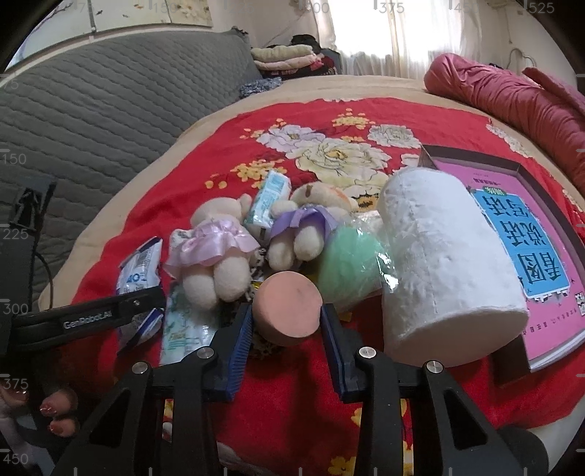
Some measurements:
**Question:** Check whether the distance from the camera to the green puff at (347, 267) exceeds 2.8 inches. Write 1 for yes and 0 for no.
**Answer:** 1

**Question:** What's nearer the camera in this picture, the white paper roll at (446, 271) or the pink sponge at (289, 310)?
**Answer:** The white paper roll, I think.

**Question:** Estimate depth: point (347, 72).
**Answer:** 77.4 inches from the camera.

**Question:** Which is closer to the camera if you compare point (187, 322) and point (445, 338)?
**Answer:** Point (445, 338) is closer to the camera.

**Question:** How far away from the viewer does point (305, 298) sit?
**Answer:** About 4.7 inches.

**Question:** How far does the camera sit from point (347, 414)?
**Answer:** 4.3 inches, roughly.

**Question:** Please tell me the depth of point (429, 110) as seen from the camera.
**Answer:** 18.0 inches from the camera.

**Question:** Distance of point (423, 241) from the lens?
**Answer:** Approximately 4.0 inches.

